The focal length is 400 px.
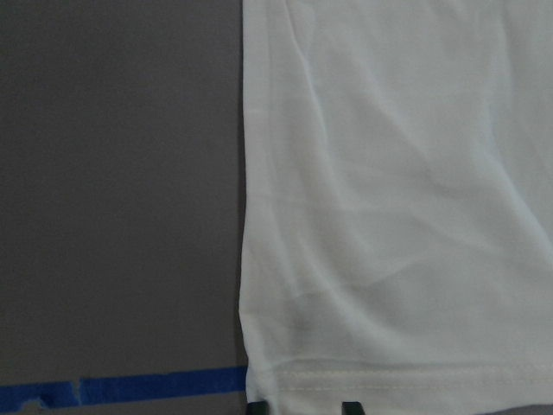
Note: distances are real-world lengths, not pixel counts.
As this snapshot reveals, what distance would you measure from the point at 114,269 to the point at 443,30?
0.566ft

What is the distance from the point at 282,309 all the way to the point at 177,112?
0.290ft

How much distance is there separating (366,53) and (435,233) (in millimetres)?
84

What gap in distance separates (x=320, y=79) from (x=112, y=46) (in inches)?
3.21

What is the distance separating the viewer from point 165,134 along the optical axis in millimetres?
156

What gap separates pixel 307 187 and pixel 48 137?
0.100m

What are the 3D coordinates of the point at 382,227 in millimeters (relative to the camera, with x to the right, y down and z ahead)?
(46, 8, 174)

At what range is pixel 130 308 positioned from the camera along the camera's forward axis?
15.6 cm

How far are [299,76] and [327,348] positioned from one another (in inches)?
4.47

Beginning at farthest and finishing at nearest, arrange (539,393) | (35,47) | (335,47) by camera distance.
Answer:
(539,393) → (335,47) → (35,47)

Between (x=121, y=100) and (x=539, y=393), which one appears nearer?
(x=121, y=100)

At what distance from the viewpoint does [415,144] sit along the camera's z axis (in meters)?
0.176

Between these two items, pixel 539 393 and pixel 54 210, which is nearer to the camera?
pixel 54 210

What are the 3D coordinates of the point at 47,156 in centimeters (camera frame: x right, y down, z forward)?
(-8.5, -2.0, 14.9)

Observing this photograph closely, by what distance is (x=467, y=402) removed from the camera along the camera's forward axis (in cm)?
18.2

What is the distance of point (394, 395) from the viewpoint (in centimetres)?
17.6

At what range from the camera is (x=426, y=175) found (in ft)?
0.582

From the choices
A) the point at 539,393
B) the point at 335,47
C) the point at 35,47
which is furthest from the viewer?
the point at 539,393

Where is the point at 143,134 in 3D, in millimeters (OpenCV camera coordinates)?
(-51, -29, 154)

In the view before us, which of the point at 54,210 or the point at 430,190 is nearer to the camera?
the point at 54,210

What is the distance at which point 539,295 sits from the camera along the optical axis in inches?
7.45

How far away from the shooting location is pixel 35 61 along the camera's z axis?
147 millimetres

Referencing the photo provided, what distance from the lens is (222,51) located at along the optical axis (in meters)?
0.158
